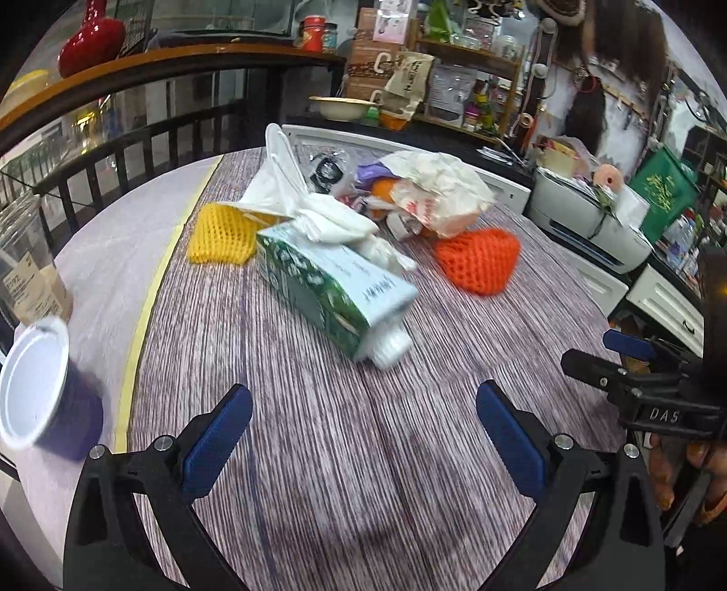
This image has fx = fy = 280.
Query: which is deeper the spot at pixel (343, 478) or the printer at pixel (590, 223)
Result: printer at pixel (590, 223)
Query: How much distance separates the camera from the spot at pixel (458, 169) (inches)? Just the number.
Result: 10.6
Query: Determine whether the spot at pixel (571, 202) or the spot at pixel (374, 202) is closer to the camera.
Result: spot at pixel (374, 202)
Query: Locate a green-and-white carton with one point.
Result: (327, 286)
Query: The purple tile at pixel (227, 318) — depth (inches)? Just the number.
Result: Not found.
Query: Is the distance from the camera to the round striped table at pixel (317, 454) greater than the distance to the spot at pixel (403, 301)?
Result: Nope.
